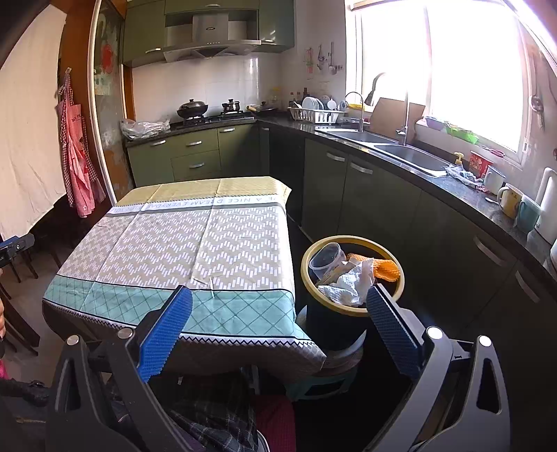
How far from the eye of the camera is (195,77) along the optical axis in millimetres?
1808

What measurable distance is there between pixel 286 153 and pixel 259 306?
1.366 metres

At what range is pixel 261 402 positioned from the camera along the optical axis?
36.9cm

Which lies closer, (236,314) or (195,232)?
(236,314)

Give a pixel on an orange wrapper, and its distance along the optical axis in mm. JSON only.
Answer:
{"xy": [383, 266], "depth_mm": 403}

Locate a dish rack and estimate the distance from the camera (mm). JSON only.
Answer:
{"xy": [317, 115], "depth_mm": 1423}

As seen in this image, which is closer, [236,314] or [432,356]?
[432,356]

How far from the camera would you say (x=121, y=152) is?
4.703 ft

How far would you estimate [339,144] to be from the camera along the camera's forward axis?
3.032 ft

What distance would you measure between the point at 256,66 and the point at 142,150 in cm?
159.8

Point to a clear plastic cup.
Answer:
(326, 257)

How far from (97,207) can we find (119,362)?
1.728m

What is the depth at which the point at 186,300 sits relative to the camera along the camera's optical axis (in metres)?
0.104

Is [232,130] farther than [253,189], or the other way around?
[232,130]

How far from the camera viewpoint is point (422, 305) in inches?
25.79

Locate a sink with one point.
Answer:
(407,156)

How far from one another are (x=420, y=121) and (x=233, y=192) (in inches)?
45.70

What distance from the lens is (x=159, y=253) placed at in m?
0.411

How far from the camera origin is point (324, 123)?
1477mm

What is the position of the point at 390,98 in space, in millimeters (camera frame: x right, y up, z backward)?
(752, 863, -1076)

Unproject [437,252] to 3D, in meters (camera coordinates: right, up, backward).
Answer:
(0.540, -0.076, -0.566)
